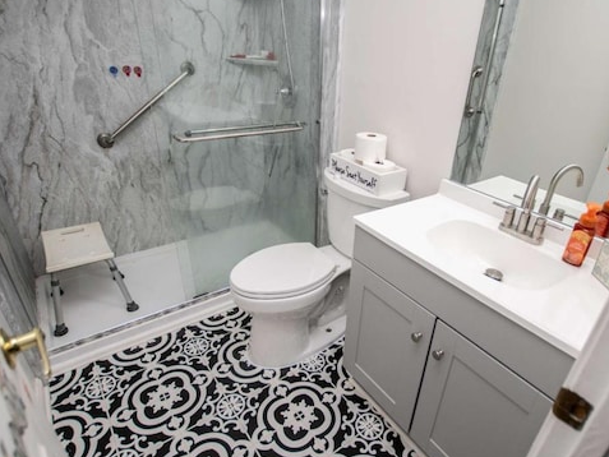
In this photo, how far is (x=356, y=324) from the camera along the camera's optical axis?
1427mm

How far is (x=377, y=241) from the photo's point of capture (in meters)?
1.21

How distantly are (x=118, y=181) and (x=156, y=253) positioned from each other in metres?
0.51

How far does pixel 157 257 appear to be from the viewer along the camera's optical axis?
2489mm

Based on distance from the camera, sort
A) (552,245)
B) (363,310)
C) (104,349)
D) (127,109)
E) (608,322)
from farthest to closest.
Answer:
1. (127,109)
2. (104,349)
3. (363,310)
4. (552,245)
5. (608,322)

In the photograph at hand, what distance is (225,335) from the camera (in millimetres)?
1889

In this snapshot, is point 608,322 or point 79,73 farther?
point 79,73

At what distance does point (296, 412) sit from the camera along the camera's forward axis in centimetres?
148

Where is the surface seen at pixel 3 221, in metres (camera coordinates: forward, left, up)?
(1.84, 1.37, 0.03)

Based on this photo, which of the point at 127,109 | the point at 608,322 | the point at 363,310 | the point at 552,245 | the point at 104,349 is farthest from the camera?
the point at 127,109

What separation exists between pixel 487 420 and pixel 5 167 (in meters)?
2.45

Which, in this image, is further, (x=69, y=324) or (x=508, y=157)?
(x=69, y=324)

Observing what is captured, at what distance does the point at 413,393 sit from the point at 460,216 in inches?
25.9

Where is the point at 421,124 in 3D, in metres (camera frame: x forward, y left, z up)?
(1.51, -0.51, 0.44)

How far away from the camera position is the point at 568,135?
3.56ft

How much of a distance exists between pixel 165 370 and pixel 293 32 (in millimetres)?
1740

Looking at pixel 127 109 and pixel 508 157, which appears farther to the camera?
pixel 127 109

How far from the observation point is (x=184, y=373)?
65.9 inches

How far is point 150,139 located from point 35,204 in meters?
0.69

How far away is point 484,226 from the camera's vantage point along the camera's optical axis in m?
1.23

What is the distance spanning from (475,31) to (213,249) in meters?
1.57

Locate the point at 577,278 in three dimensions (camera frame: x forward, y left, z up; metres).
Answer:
(0.95, -0.78, -0.14)

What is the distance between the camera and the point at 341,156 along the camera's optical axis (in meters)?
1.76
